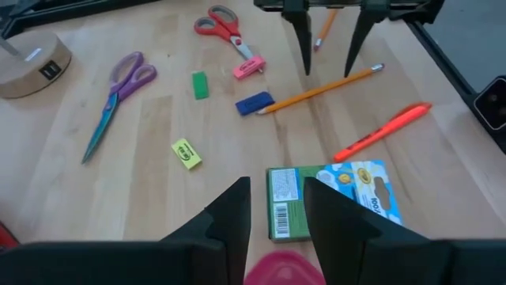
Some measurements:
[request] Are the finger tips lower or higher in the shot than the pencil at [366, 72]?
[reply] lower
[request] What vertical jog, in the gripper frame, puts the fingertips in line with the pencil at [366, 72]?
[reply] up: 30 mm
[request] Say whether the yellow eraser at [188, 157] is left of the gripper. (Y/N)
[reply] Y
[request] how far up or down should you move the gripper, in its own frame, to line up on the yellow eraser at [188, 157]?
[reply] down: 65 mm
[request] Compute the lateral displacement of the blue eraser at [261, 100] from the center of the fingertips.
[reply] left: 3 mm
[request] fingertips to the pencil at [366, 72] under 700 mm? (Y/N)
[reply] Y
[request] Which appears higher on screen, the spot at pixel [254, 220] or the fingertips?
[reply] the fingertips
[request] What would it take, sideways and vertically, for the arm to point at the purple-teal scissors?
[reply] left: 195 mm; up: 20 mm
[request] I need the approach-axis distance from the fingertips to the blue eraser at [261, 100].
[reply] 248 mm
